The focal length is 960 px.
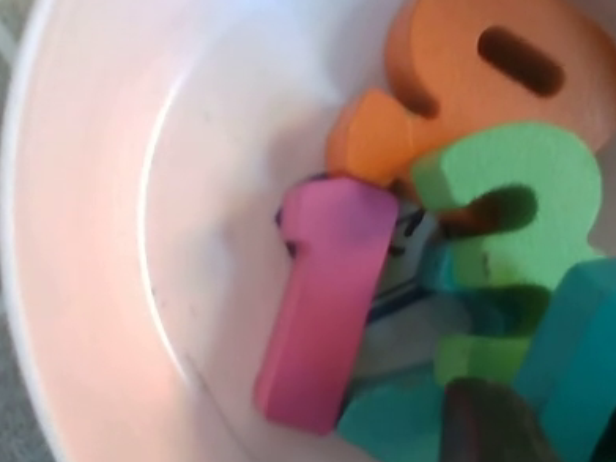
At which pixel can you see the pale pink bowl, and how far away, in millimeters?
(81, 180), 127 millimeters

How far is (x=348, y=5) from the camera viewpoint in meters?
0.143

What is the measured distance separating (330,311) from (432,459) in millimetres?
26

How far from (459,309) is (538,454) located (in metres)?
0.053

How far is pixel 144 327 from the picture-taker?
5.31 inches

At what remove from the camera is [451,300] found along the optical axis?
0.145 meters

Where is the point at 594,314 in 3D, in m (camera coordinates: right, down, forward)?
(0.031, 0.009, 0.105)

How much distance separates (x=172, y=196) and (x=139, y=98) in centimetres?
1.5

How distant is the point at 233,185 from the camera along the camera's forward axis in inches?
5.59

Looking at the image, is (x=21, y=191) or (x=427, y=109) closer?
(x=21, y=191)

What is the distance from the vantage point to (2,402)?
14.2 cm

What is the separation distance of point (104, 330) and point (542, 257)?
5.9cm

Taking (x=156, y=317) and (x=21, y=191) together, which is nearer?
(x=21, y=191)

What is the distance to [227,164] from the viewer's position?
14.2 cm

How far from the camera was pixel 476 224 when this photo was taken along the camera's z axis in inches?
5.33

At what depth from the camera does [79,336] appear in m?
0.120

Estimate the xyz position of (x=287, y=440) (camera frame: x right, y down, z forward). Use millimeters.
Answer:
(-3, 31, 141)
